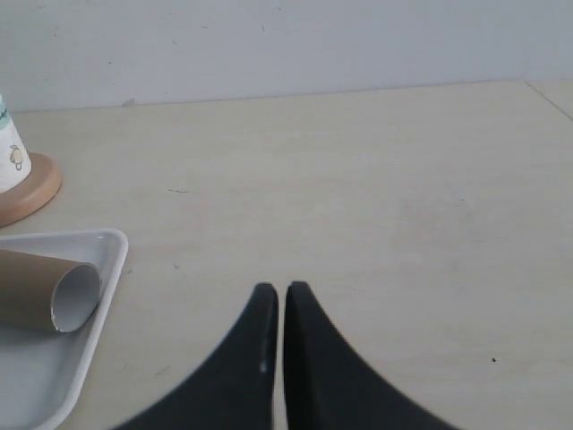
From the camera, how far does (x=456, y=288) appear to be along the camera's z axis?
0.34 meters

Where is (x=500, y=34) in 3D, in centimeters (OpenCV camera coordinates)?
(29.5, -22.2, 61.0)

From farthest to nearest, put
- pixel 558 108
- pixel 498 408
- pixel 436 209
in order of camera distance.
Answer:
1. pixel 558 108
2. pixel 436 209
3. pixel 498 408

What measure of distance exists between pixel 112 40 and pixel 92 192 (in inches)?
9.58

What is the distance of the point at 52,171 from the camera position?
0.49 metres

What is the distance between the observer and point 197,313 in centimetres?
34.0

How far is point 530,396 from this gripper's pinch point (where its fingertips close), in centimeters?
23.4

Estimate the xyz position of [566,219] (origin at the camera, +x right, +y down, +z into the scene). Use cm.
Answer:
(25.3, 2.1, 40.1)

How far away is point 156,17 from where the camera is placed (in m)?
0.59

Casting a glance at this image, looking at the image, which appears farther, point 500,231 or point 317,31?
point 317,31

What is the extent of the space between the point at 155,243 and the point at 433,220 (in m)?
0.26

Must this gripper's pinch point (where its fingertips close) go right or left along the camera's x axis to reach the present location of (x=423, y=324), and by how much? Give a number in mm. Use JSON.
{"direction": "right", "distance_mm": 100}

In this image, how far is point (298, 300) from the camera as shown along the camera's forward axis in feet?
0.35

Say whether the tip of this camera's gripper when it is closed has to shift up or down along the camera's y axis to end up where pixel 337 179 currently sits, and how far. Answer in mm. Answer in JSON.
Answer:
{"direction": "up", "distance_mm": 51}

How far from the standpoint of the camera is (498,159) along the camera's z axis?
1.598 ft

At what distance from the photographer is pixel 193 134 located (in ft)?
1.90

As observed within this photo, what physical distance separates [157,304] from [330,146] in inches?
11.04

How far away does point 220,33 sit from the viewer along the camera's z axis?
60.2 centimetres

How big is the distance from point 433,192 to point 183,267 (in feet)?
0.84

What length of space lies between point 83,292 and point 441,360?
10.48 inches

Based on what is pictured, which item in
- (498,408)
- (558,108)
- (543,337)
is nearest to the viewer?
(498,408)

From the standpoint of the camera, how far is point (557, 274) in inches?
13.80

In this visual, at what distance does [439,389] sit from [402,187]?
220 mm

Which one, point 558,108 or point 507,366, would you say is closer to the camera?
point 507,366

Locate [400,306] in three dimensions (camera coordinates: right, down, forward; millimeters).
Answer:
(87, 83, 334)

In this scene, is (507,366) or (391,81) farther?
(391,81)

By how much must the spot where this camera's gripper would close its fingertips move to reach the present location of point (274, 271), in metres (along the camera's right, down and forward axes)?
(-0.008, 0.031, 0.250)
